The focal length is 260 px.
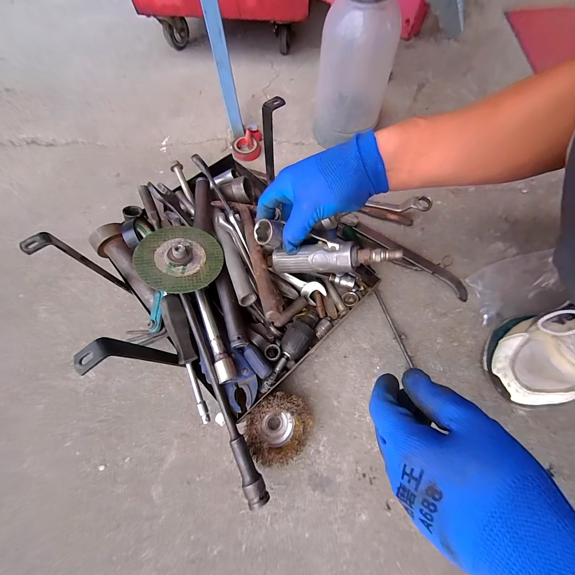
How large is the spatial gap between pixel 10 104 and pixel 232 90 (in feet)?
1.74

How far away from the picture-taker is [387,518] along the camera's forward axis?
28.9 centimetres

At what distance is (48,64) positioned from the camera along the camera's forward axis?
2.086ft

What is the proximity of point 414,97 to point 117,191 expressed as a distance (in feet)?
2.17

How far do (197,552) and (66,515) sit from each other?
15.5cm

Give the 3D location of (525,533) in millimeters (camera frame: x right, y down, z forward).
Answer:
(112, 116, 122)

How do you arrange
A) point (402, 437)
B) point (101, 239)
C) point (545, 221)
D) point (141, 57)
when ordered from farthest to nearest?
point (141, 57) > point (545, 221) > point (101, 239) > point (402, 437)

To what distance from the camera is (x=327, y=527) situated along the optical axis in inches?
11.41

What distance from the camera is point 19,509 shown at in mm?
294

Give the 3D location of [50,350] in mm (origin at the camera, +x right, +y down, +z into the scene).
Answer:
(-343, 92, 376)

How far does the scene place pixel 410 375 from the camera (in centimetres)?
21.2

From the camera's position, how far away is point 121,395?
1.155ft

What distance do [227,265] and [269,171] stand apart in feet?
0.65

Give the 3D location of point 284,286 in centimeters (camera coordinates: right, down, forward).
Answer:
(-0.5, -0.2, 38.9)

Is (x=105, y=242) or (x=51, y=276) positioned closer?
(x=105, y=242)

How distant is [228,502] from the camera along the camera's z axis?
30.1cm

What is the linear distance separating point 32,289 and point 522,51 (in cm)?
108.7

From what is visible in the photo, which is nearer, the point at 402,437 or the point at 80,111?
the point at 402,437

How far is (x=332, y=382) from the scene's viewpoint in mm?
362

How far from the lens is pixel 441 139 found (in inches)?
9.48

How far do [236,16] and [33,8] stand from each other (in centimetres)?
61.2

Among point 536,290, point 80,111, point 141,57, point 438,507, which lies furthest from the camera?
point 141,57

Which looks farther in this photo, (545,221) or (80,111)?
(80,111)
